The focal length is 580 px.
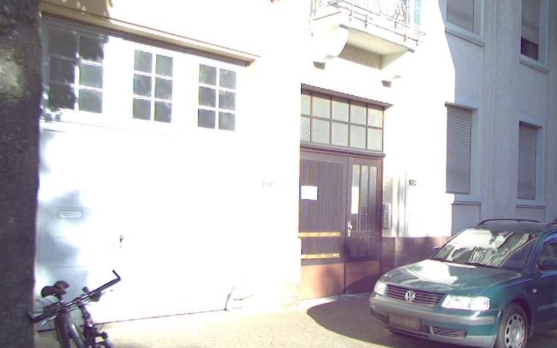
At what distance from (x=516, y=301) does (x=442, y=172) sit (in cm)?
556

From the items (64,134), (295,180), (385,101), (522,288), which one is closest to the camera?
(522,288)

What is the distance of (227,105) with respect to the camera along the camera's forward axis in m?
9.61

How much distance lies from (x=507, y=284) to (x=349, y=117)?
4903 millimetres

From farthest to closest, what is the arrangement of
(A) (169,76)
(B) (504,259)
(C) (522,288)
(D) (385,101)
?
(D) (385,101) → (A) (169,76) → (B) (504,259) → (C) (522,288)

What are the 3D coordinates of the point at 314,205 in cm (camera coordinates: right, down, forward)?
(62, 50, 957)

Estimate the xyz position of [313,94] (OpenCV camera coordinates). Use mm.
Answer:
(589, -1253, 9618)

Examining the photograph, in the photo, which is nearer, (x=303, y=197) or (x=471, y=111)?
(x=303, y=197)

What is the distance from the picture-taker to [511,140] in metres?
13.1

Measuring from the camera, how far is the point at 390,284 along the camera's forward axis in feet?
21.3

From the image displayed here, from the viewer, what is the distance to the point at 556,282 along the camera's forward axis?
6.53 m

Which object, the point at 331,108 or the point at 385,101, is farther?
the point at 385,101

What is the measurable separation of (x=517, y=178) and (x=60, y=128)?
33.9ft

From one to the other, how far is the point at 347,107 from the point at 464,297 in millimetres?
4861

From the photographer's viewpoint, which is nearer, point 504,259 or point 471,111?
point 504,259

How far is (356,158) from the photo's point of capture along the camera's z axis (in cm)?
1027

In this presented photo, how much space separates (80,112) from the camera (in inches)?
289

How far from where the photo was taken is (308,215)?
9.48m

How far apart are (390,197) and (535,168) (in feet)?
19.3

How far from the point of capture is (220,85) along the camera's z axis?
8595mm

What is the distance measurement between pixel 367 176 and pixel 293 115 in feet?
7.53

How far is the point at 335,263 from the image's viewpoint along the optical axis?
388 inches

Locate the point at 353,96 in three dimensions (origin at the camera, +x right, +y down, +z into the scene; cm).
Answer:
(134, -131, 1023)
